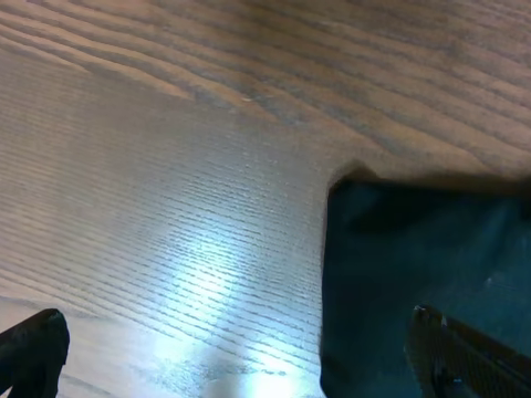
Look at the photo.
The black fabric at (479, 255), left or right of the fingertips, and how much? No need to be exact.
Right by 17 cm.
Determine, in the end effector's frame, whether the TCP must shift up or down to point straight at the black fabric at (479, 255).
Down.
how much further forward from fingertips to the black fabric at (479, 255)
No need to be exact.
14 cm.
